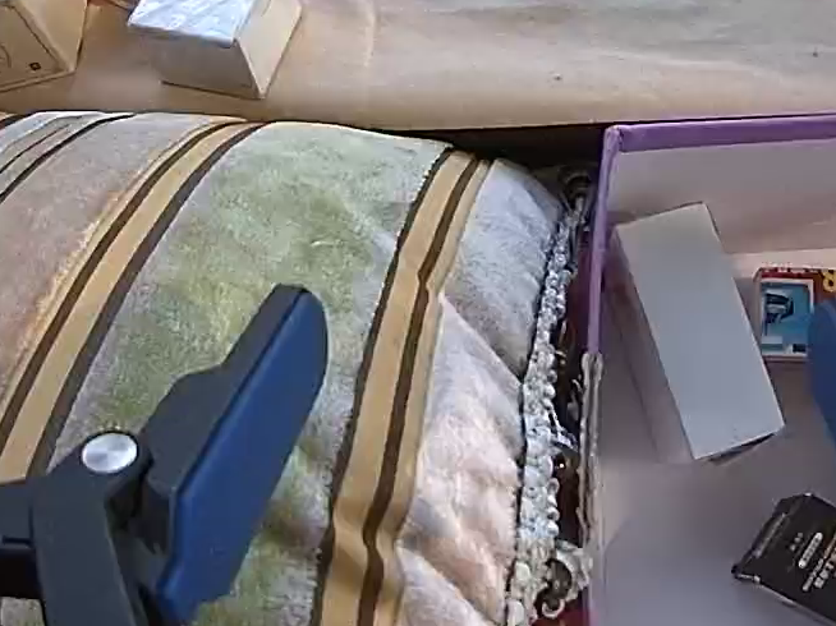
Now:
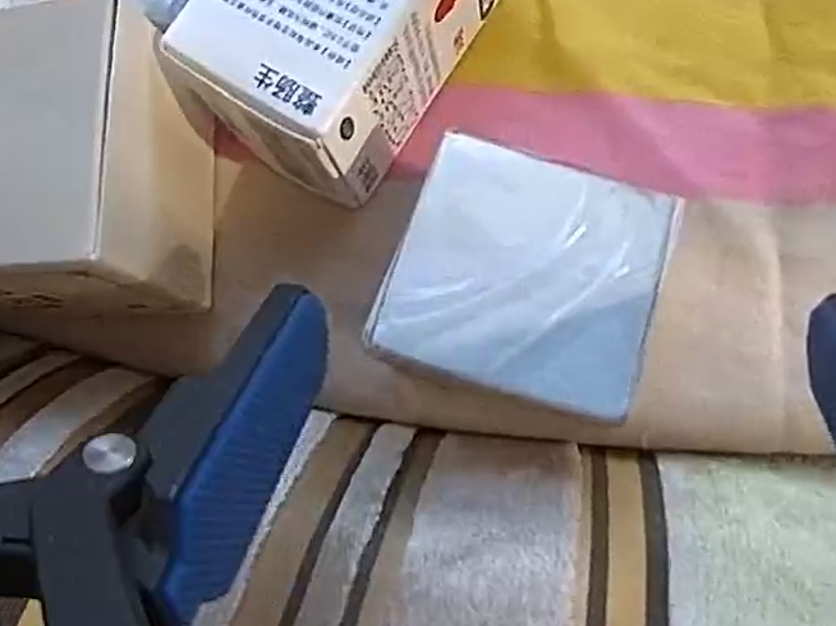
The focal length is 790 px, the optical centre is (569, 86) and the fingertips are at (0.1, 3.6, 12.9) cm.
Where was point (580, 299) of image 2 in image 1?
[215, 1]
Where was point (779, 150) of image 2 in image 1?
out of view
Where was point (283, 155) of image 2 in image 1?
out of view
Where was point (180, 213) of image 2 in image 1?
[63, 11]
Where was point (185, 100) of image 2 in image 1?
out of view
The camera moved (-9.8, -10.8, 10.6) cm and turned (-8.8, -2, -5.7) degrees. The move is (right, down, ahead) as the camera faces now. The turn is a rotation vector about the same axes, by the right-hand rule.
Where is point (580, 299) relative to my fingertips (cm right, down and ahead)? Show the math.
Match in image 1: (215, 1)
Lens distortion: large, but it mostly cancels out here
With the camera's turn undone = (215, 1) rotated by (8.8, 2, 5.7) degrees = (253, -157)
Shift in y = -157 - 299 = -456 px
Pixels from centre = -157 - 86 = -243 px
Depth = (focal length · move down - pixels from centre · move ahead) / shift = (790 · (-10.8) - (-243) · 10.6) / (-456) = (-8532 - (-2575.8)) / (-456) = -5956.2 / (-456) = 13.1 cm
Right of the camera = (x - centre x) · depth / focal length = (580 - 569) · 13.1 / 790 = 0.2 cm
Down from the camera = (y - centre y) · depth / focal length = (299 - 86) · 13.1 / 790 = 3.5 cm
From the fingertips = (right, down, depth) - fingertips = (0.2, 3.5, 13.1) - (0.1, 3.6, 12.9) = (0.1, -0.1, 0.2) cm
Between the fingers? yes
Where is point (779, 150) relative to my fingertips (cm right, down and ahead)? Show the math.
Match in image 1: out of view, so can't triangulate
Estimated depth ≈ 16.9 cm
Right of the camera = (x - centre x) · depth / focal length = (779 - 569) · 16.9 / 790 = 4.5 cm
Down from the camera = (y - centre y) · depth / focal length = (150 - 86) · 16.9 / 790 = 1.4 cm
From the fingertips = (right, down, depth) - fingertips = (4.5, 1.4, 16.9) - (0.1, 3.6, 12.9) = (4.4, -2.2, 4.0) cm
Between the fingers? no
